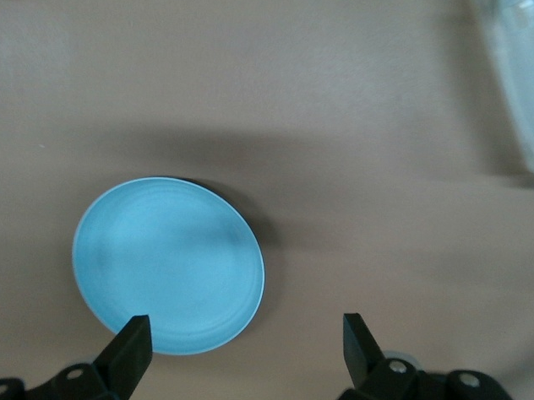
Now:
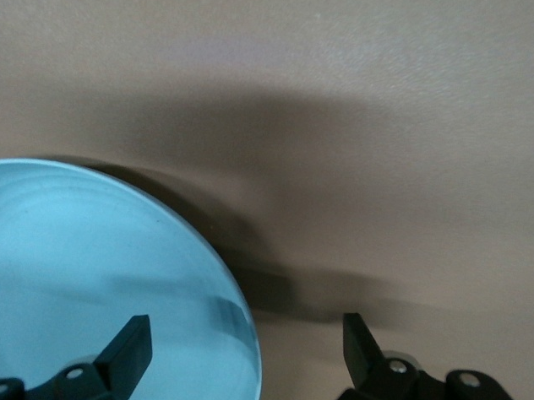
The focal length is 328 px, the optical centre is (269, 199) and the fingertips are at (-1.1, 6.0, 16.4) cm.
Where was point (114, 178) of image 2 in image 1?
[187, 181]
